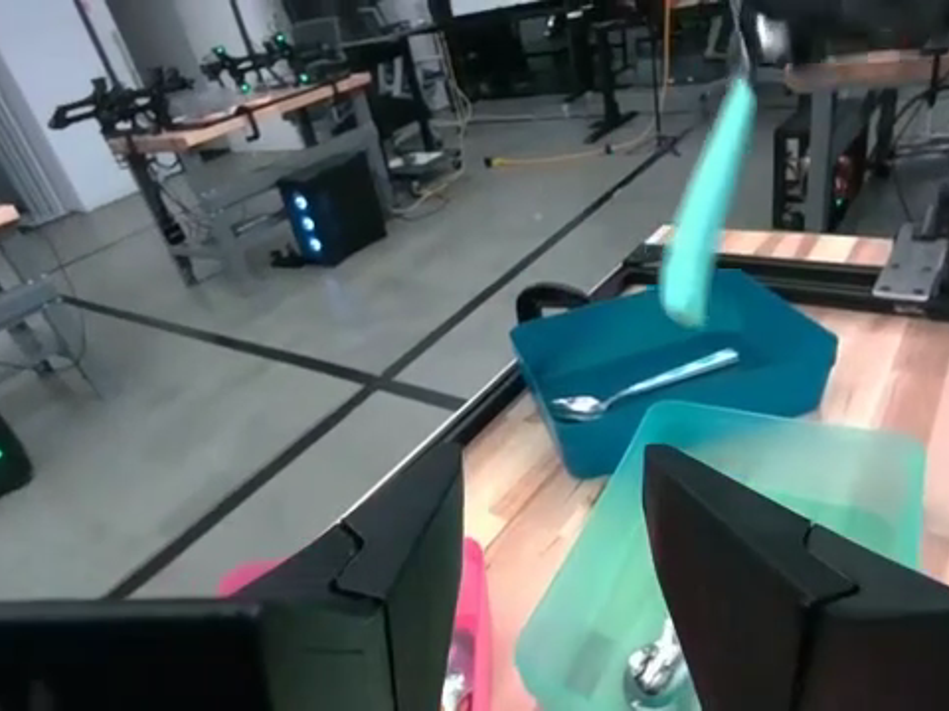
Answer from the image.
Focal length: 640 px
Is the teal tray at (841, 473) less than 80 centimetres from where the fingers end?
Yes
